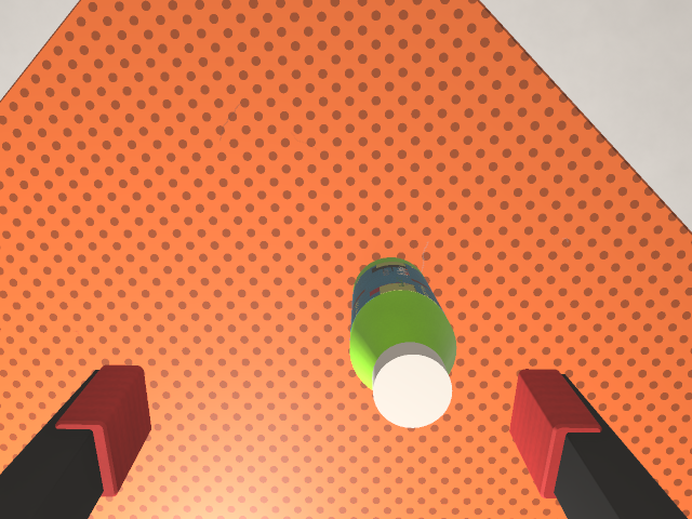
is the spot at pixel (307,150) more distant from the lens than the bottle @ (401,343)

yep

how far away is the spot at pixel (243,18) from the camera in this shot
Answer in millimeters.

approximately 300 mm

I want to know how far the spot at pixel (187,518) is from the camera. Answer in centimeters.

approximately 36.6 cm

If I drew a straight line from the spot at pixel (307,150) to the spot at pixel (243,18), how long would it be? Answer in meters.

approximately 0.086 m

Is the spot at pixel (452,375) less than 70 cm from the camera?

yep

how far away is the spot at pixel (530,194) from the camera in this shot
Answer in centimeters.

approximately 31.5 cm

